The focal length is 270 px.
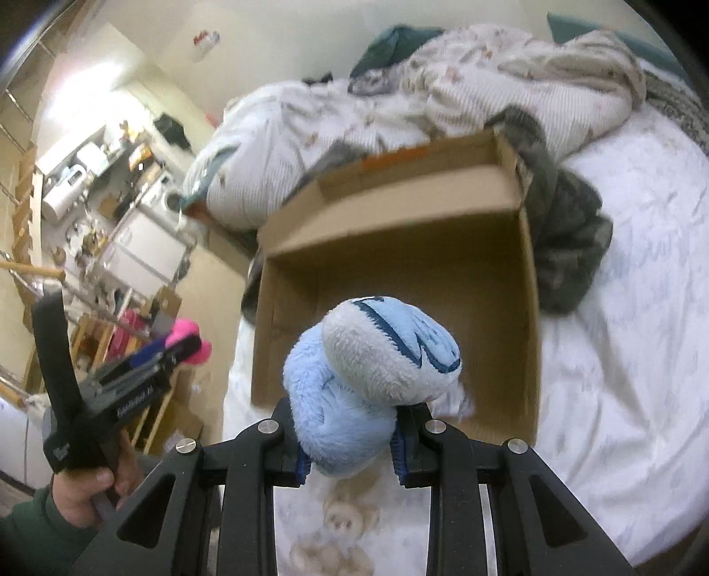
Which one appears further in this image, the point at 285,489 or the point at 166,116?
the point at 166,116

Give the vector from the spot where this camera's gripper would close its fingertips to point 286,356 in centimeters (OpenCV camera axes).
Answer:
(-8.5, 2.6, 20.3)

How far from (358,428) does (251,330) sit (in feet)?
1.492

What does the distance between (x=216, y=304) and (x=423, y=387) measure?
1.771m

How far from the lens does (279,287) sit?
0.333 meters

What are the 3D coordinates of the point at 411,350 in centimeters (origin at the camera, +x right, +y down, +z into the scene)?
(1.7, 1.3, 7.8)

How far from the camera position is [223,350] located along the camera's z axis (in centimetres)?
133.2

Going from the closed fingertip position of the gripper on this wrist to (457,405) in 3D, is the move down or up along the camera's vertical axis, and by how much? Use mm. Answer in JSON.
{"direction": "down", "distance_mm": 64}

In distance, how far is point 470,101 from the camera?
1.021ft

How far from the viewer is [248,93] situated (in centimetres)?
117.8

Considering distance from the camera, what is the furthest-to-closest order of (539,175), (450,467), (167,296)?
(167,296), (539,175), (450,467)

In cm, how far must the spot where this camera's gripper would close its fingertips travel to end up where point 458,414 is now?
17.6

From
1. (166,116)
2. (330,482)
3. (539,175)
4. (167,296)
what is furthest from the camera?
(166,116)

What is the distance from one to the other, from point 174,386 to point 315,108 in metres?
1.691

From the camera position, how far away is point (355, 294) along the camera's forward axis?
36.0 cm

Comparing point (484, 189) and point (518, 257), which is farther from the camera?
point (518, 257)

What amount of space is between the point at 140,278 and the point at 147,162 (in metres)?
1.381

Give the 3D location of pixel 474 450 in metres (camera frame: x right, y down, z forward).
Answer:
(0.038, 0.044, 0.070)

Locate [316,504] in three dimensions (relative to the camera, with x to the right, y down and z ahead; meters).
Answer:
(-0.044, 0.242, 0.268)

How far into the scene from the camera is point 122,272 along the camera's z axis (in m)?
1.763

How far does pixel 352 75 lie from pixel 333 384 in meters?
1.500

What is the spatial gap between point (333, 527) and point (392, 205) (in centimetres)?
37.3

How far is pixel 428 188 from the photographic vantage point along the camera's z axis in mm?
284

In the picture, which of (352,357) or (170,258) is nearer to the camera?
(352,357)

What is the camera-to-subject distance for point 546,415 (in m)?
0.206

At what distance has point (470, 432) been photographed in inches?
9.37

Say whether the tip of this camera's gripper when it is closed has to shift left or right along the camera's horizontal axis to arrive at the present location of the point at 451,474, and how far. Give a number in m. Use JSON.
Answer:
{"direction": "right", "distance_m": 0.024}
